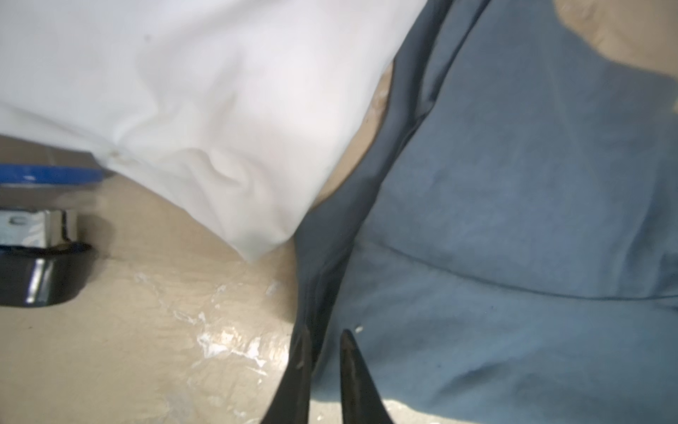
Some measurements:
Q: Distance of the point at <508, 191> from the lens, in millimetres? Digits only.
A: 142
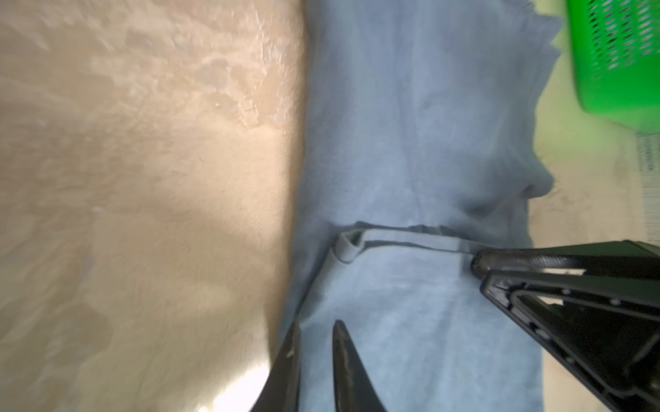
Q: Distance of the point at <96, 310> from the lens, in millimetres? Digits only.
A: 83
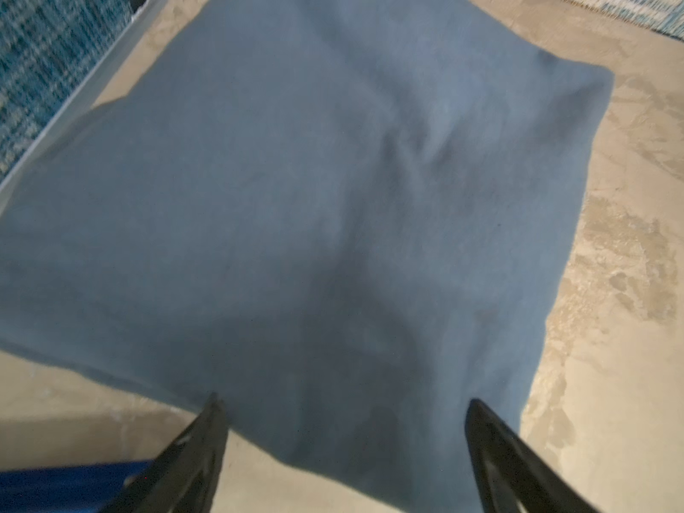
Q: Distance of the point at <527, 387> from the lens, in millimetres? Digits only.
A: 168
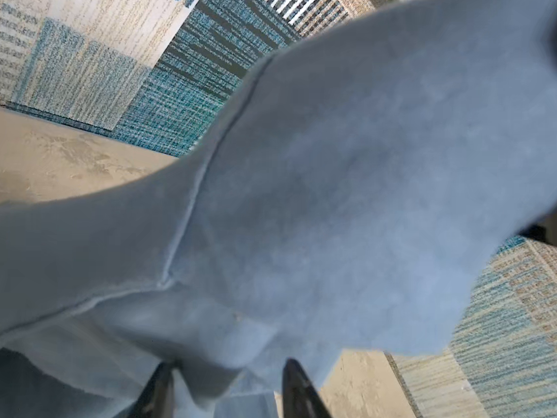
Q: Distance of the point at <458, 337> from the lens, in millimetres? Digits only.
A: 716
